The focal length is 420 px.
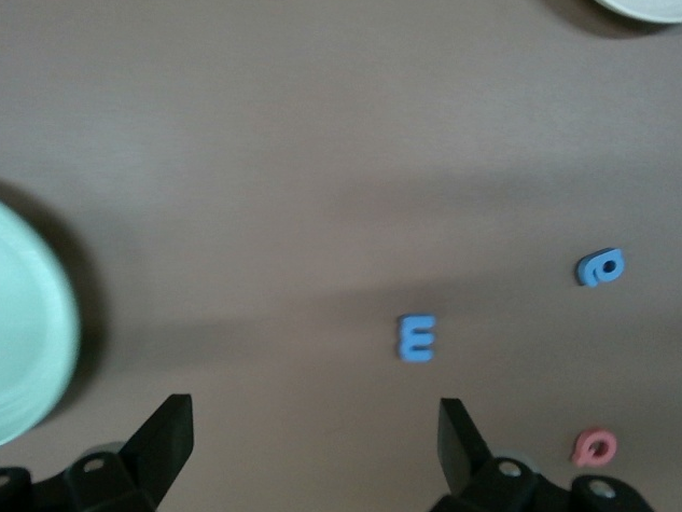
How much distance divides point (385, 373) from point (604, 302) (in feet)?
0.62

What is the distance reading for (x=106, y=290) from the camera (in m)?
0.30

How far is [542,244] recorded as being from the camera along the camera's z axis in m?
0.32

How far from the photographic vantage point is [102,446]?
32.1 centimetres

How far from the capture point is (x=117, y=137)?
0.934 feet

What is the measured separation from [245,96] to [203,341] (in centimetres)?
18.0

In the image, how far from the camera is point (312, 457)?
34.1 centimetres

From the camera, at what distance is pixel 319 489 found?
34.7cm

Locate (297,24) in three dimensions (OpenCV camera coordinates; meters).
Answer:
(-0.029, -0.156, 0.281)

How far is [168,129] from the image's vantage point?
28.7 cm

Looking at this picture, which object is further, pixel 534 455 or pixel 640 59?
pixel 534 455

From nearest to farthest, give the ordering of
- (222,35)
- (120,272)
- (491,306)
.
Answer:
(222,35)
(120,272)
(491,306)

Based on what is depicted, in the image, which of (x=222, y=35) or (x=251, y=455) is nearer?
(x=222, y=35)

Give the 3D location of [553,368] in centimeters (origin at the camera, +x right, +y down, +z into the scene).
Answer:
(17.7, 9.3, 34.4)

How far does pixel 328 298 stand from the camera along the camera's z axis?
0.32 m

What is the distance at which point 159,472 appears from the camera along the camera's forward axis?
12.4 cm

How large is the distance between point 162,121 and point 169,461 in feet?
0.76

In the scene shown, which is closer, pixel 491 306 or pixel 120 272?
pixel 120 272

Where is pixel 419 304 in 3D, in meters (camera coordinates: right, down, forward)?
(0.061, 0.038, 0.324)

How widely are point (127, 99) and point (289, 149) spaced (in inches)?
4.43

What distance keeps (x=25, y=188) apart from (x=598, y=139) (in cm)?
41.4

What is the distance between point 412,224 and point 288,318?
11.7cm

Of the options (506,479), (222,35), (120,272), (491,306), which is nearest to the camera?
(506,479)
